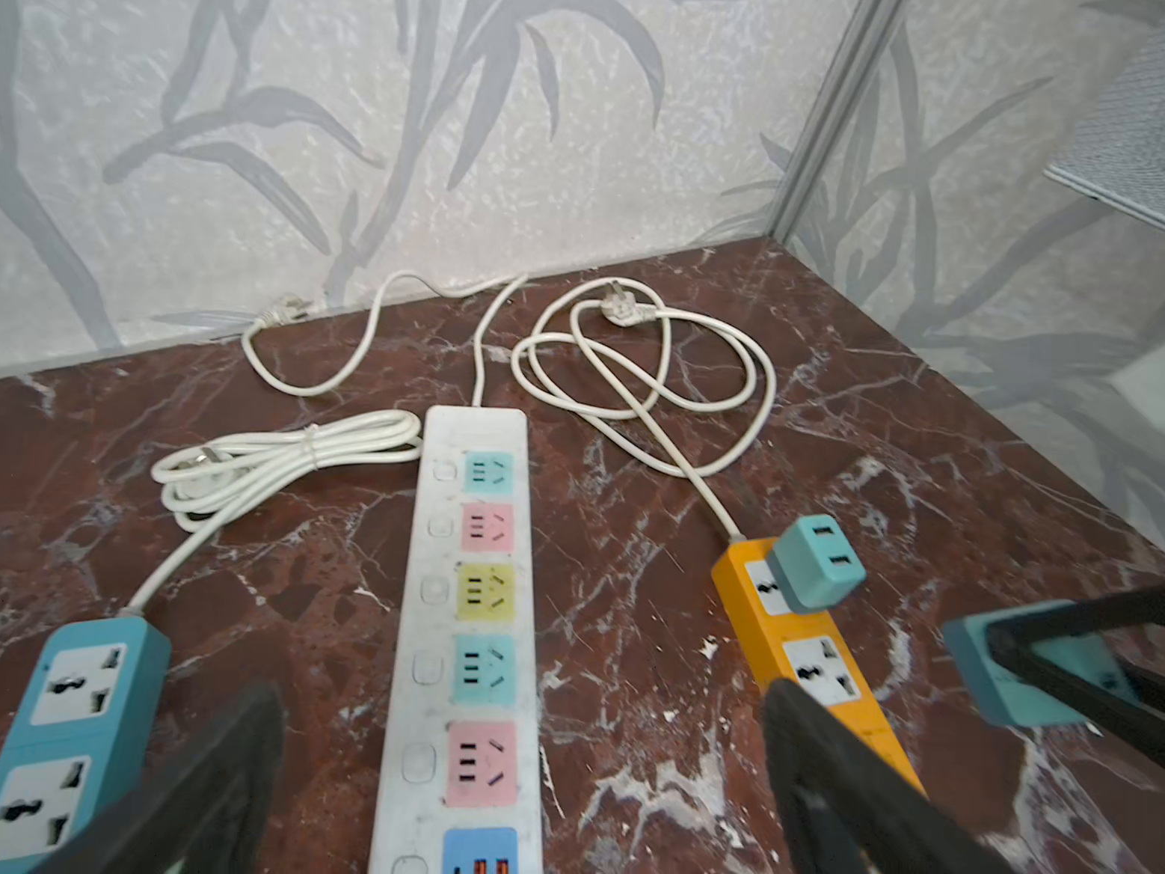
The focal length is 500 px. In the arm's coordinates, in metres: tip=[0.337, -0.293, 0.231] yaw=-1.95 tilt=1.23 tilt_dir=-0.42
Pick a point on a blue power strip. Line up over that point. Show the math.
Blue power strip: pixel (69, 763)
Spot straight below the gripper: (474, 848)
Error right in the image ≈ -0.194 m
Error up in the image ≈ 0.030 m
Image right, in the arm's axes = (cos(yaw), sin(yaw)) = (cos(-1.95), sin(-1.95)) = (-0.370, -0.929)
Image up, in the arm's axes = (-sin(yaw), cos(yaw)) = (0.929, -0.370)
Move = error right * image right + error up * image up = -0.194 * (-0.370, -0.929) + 0.030 * (0.929, -0.370) = (0.100, 0.169) m
Goal = tip + move = (0.337, -0.293) + (0.100, 0.169) = (0.437, -0.124) m
Length of the move = sqrt(0.100^2 + 0.169^2) = 0.196 m
Lined up to begin with (within 0.02 m)? 0.196 >= 0.02, so no
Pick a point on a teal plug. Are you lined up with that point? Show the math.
Teal plug: pixel (811, 560)
Spot straight below the gripper: (474, 848)
Error right in the image ≈ 0.189 m
Error up in the image ≈ 0.120 m
Image right, in the arm's axes = (cos(yaw), sin(yaw)) = (cos(-1.95), sin(-1.95)) = (-0.370, -0.929)
Image up, in the arm's axes = (-sin(yaw), cos(yaw)) = (0.929, -0.370)
Move = error right * image right + error up * image up = 0.189 * (-0.370, -0.929) + 0.120 * (0.929, -0.370) = (0.042, -0.220) m
Goal = tip + move = (0.337, -0.293) + (0.042, -0.220) = (0.379, -0.513) m
Length of the move = sqrt(0.042^2 + (-0.220)^2) = 0.224 m
Lined up (within 0.02 m)? 0.224 >= 0.02, so no
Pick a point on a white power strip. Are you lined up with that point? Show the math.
White power strip: pixel (457, 801)
Spot straight below the gripper: (474, 848)
Error right in the image ≈ -0.009 m
Error up in the image ≈ 0.017 m
Image right, in the arm's axes = (cos(yaw), sin(yaw)) = (cos(-1.95), sin(-1.95)) = (-0.370, -0.929)
Image up, in the arm's axes = (-sin(yaw), cos(yaw)) = (0.929, -0.370)
Move = error right * image right + error up * image up = -0.009 * (-0.370, -0.929) + 0.017 * (0.929, -0.370) = (0.019, 0.002) m
Goal = tip + move = (0.337, -0.293) + (0.019, 0.002) = (0.356, -0.291) m
Length of the move = sqrt(0.019^2 + 0.002^2) = 0.019 m
Lined up (within 0.02 m)? 0.019 < 0.02, so yes
